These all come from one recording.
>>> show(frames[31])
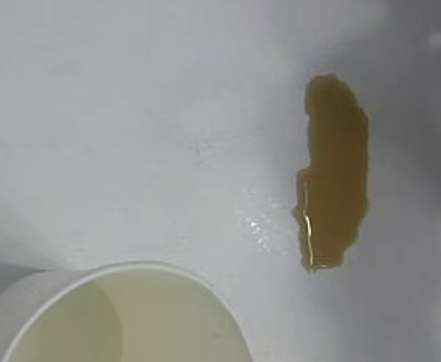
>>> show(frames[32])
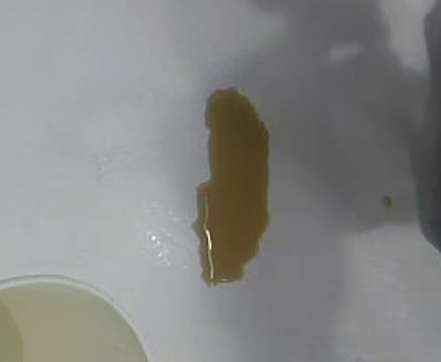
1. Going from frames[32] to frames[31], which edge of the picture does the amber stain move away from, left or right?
left
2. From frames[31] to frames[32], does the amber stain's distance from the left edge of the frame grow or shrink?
shrink
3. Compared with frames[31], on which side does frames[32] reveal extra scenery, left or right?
right
